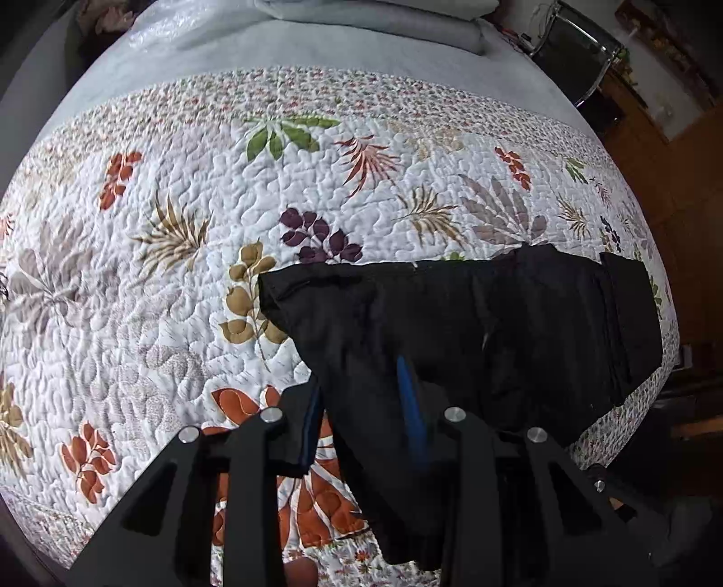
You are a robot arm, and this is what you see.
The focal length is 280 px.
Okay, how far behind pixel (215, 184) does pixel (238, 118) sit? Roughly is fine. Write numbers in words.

thirty-seven millimetres

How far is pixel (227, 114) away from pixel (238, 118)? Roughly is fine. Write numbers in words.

twenty-two millimetres

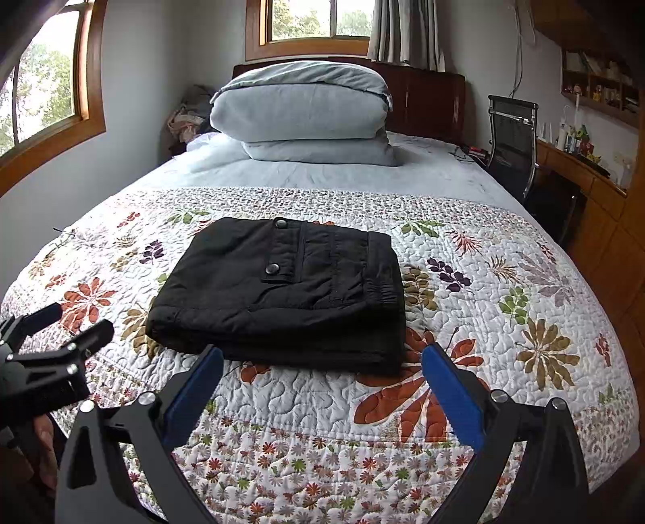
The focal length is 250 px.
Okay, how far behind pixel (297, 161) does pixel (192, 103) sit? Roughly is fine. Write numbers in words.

five hundred eighty-five millimetres

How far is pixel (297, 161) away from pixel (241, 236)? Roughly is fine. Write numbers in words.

six hundred ninety-five millimetres

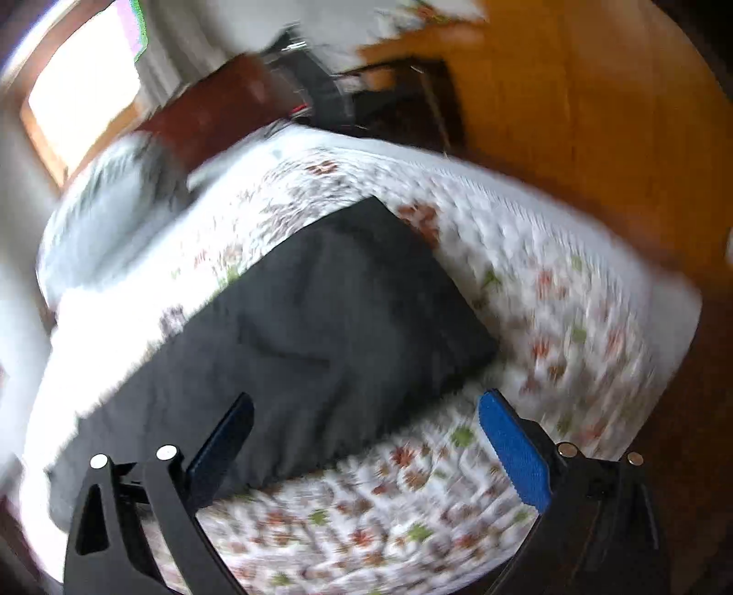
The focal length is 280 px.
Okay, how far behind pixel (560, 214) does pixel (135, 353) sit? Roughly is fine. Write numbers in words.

two hundred five millimetres

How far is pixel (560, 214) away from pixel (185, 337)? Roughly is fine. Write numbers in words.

four hundred nineteen millimetres

